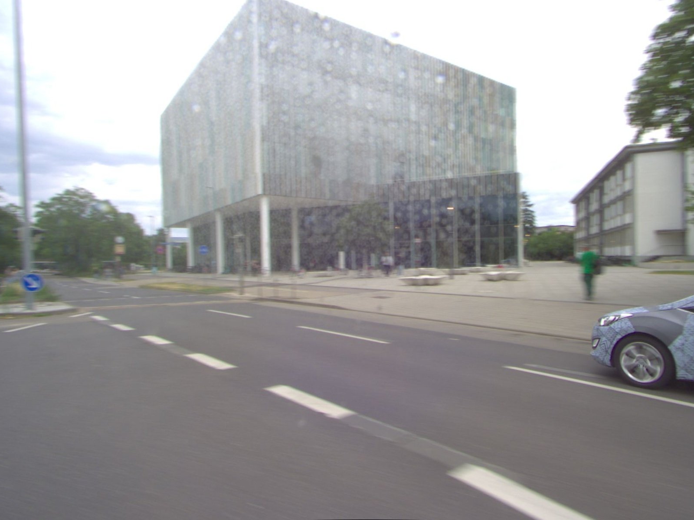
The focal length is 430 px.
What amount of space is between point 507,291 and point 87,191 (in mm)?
85061

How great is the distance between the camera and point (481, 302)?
14.6 metres

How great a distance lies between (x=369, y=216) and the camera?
103ft

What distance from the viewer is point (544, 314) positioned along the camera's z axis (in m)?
11.6

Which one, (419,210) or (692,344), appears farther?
(419,210)

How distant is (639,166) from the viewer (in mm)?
40207

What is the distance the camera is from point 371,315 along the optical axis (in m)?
13.4

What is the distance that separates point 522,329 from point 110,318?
11931mm

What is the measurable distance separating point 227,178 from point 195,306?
36986 mm

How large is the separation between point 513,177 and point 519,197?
2.20m

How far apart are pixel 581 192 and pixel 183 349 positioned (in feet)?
239

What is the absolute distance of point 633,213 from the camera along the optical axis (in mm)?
40744

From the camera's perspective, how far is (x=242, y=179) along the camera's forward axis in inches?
1891

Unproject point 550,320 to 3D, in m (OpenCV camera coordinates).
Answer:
(5.20, 1.48, 10.67)

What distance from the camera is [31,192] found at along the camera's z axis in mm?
15168

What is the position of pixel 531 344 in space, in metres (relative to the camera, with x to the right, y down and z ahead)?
(3.57, 1.56, 8.04)

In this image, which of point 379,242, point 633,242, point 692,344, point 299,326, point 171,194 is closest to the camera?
point 692,344

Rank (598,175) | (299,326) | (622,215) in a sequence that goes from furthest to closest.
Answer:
(598,175), (622,215), (299,326)

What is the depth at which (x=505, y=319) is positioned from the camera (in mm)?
11204

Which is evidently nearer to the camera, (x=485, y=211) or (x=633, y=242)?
(x=633, y=242)

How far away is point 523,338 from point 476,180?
41.6 m

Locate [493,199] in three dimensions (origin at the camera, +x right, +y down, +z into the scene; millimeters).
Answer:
(16295, -6412, 46782)

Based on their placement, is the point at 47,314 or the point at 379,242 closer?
the point at 47,314
